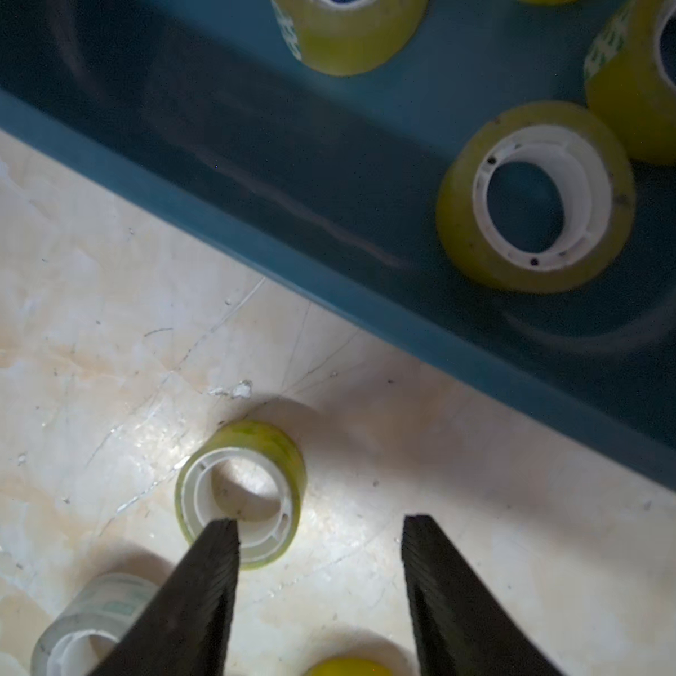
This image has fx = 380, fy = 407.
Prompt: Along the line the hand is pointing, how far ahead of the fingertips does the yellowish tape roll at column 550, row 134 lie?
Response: approx. 5.4 cm

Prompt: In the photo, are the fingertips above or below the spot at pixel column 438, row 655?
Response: above

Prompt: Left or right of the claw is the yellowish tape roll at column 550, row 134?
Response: right

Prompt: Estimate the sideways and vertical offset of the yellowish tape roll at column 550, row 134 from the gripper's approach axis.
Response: 6.4 cm to the right; 8.7 cm up

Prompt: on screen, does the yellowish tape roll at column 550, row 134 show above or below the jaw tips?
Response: above

